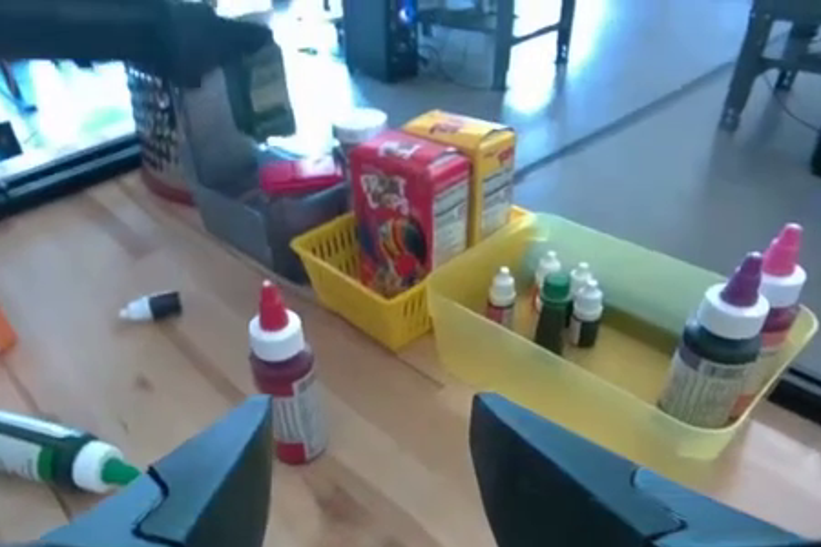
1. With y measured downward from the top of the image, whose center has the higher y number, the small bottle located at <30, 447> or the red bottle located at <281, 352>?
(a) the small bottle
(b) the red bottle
a
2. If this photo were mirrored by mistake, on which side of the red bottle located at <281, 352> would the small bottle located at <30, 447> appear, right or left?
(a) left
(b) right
b
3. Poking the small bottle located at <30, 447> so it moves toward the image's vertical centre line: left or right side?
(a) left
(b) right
a
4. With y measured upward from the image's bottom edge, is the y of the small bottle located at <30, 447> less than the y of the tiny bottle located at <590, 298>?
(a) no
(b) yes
b
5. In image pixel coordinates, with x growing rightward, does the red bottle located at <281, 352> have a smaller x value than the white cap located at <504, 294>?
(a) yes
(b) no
a
